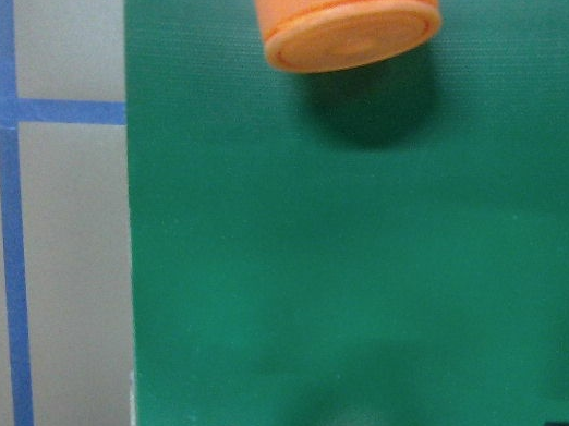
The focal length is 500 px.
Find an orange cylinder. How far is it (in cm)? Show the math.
Position in the image: (314, 32)
Edges: (261, 33), (435, 33)
Apparent size = 435 - 261 = 174 px
True size ≈ 4.5 cm
Depth = focal length · true size / apparent size = 500 · 4.5 / 174 = 12.9 cm
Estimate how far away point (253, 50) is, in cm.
14.9
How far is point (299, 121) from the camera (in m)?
0.152
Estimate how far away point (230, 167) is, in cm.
15.5
